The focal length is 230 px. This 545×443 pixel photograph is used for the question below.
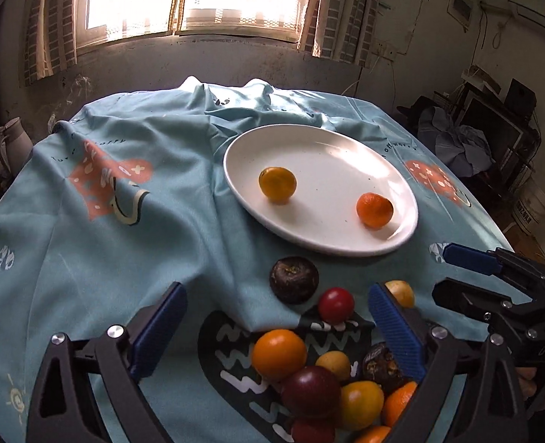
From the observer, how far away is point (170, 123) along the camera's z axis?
30.2 cm

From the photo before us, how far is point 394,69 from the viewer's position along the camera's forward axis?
964 millimetres

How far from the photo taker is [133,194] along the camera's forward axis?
192 millimetres

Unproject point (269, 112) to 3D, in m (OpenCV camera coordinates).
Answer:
(-0.006, -0.184, 0.364)

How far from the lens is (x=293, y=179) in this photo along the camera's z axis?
24.8cm

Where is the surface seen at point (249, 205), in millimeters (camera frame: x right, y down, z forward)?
(-21, -14, 211)

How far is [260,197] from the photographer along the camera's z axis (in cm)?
26.1

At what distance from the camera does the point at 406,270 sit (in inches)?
9.00

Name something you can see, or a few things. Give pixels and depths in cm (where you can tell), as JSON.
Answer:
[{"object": "white plate", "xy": [352, 243]}, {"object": "window", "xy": [186, 4]}, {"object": "red cherry tomato", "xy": [336, 305], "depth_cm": 17.1}, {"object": "wrinkled light blue cloth", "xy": [125, 224], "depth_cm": 20.7}, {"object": "dark water chestnut", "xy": [294, 279]}, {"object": "orange mandarin", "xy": [374, 210], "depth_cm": 24.0}]

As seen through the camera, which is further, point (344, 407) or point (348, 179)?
point (348, 179)

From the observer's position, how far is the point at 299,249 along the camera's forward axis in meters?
0.227

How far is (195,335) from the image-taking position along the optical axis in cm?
15.5

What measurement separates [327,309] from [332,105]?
1.750ft

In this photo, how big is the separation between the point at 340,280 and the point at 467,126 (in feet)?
4.547

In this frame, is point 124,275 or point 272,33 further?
point 272,33

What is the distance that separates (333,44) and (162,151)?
2.674 feet

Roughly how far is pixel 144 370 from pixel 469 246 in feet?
1.317

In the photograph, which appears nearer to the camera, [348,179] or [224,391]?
[224,391]
